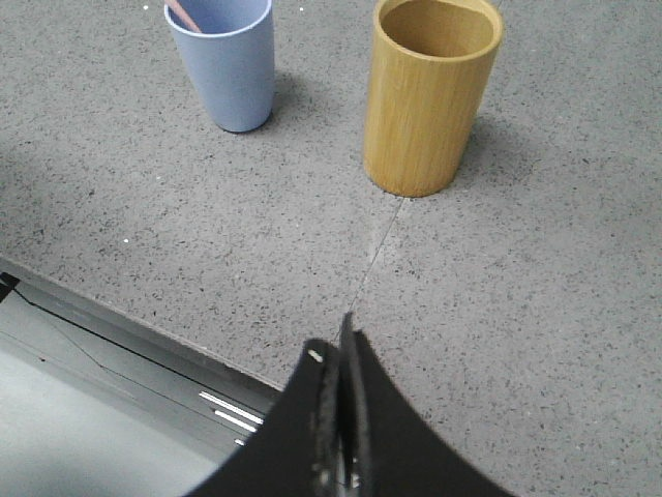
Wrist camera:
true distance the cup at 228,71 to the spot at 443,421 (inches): 11.2
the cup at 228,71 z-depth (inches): 15.0
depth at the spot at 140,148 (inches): 17.4
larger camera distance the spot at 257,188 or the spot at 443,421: spot at 257,188
